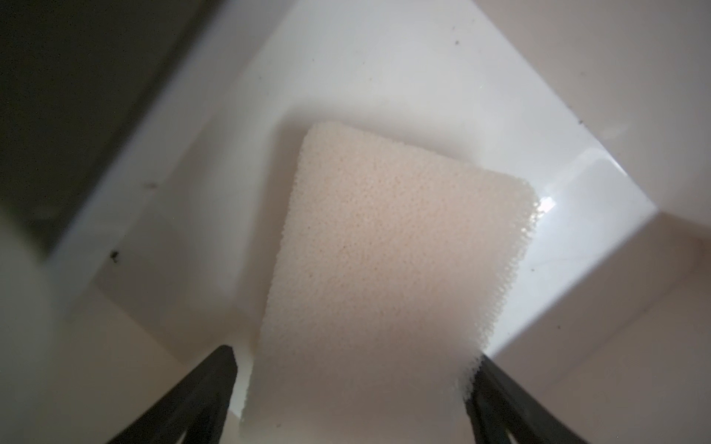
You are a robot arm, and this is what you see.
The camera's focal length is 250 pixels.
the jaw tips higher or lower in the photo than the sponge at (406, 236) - Lower
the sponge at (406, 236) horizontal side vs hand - Right
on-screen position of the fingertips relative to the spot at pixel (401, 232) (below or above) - Below
